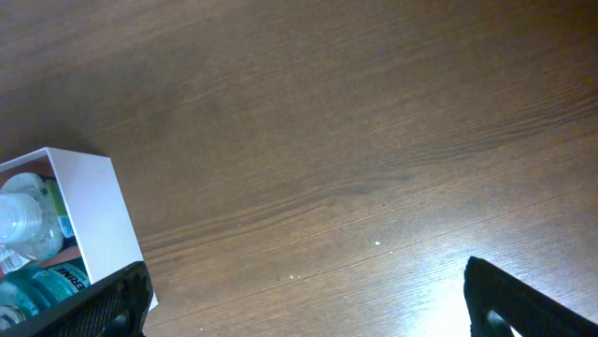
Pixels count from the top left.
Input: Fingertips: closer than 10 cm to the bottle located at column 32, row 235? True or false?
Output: False.
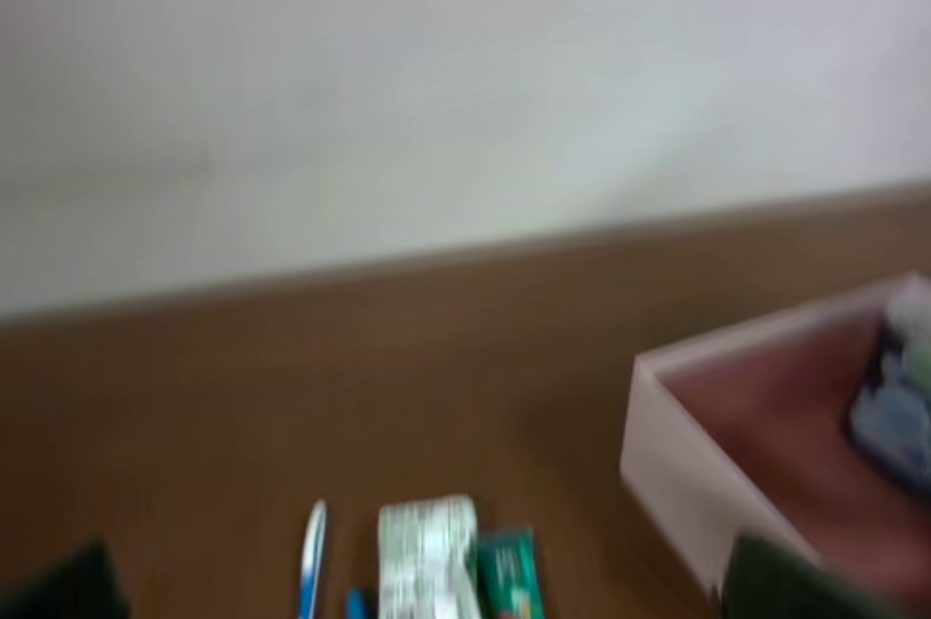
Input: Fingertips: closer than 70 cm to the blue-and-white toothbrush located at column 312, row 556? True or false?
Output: True.
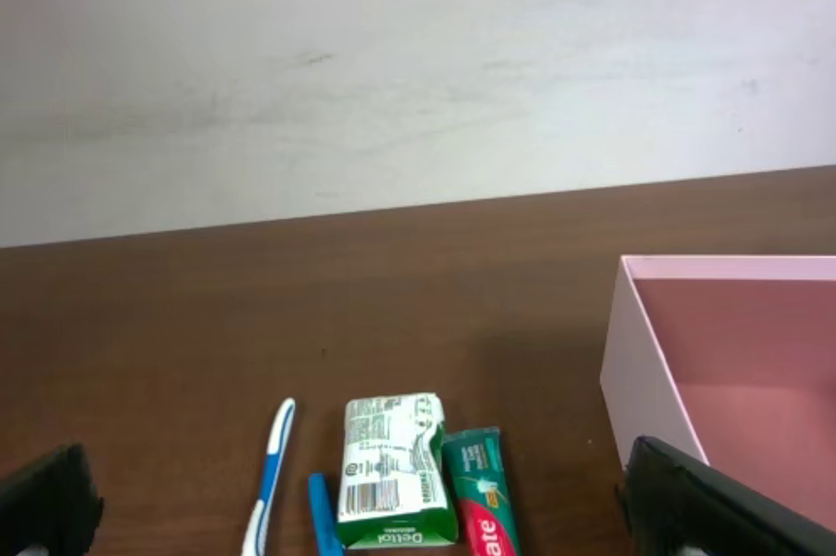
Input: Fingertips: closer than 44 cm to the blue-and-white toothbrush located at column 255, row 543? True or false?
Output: True.
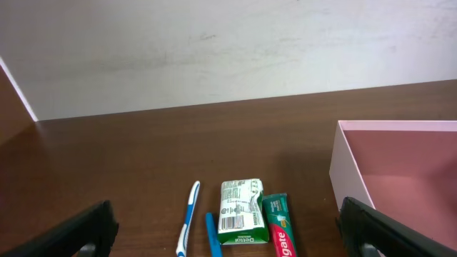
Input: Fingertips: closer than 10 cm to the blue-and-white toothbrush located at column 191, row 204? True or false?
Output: False.
